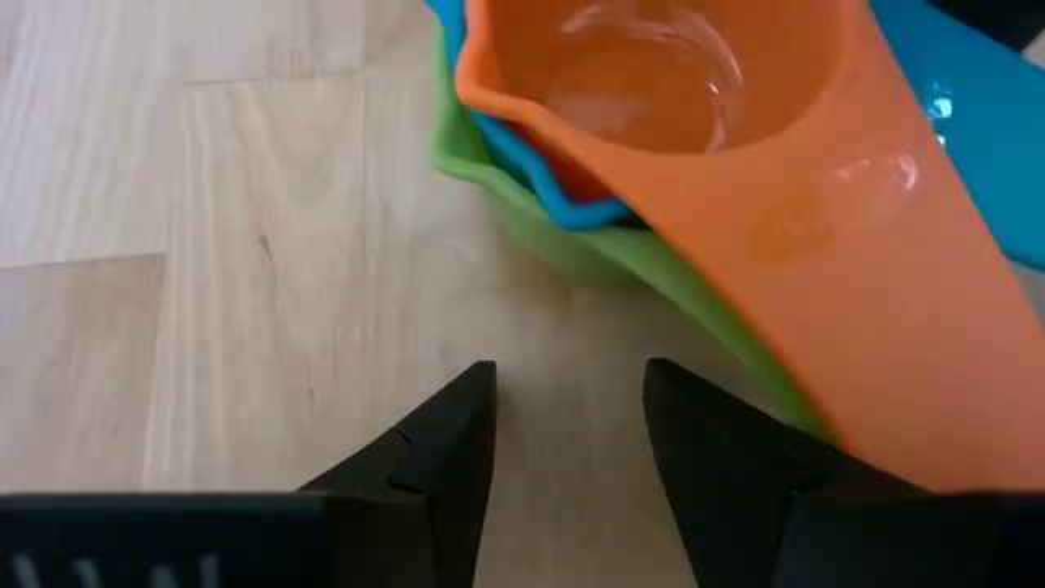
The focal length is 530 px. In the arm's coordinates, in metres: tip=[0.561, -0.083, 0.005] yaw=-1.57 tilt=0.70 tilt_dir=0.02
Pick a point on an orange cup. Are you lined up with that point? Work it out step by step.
Orange cup: at (686, 98)
Going straight down, the gripper lands at: (575, 391)
Gap right in the picture ≈ 0.020 m
Gap up in the picture ≈ 0.049 m
Picture right, in the arm's axes = (cos(yaw), sin(yaw)) = (cos(-1.57), sin(-1.57)) = (0.001, -1.000)
Picture up, in the arm's axes = (-sin(yaw), cos(yaw)) = (1.000, 0.001)
Move = gap right · picture right + gap up · picture up = 0.020 · (0.001, -1.000) + 0.049 · (1.000, 0.001) = (0.049, -0.020) m
Goal = tip + move = (0.561, -0.083) + (0.049, -0.020) = (0.610, -0.103) m
Length of the move = √(0.049² + (-0.020)²) = 0.053 m
Lined up (within 0.02 m)? 0.053 ≥ 0.02, so no
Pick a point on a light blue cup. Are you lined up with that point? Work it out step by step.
Light blue cup: at (547, 187)
Going straight down, the gripper lands at: (575, 391)
Gap right in the picture ≈ -0.007 m
Gap up in the picture ≈ 0.020 m
Picture right, in the arm's axes = (cos(yaw), sin(yaw)) = (cos(-1.57), sin(-1.57)) = (0.001, -1.000)
Picture up, in the arm's axes = (-sin(yaw), cos(yaw)) = (1.000, 0.001)
Move = gap right · picture right + gap up · picture up = -0.007 · (0.001, -1.000) + 0.020 · (1.000, 0.001) = (0.020, 0.007) m
Goal = tip + move = (0.561, -0.083) + (0.020, 0.007) = (0.581, -0.076) m
Length of the move = √(0.020² + 0.007²) = 0.021 m
Lined up (within 0.02 m)? 0.021 ≥ 0.02, so no
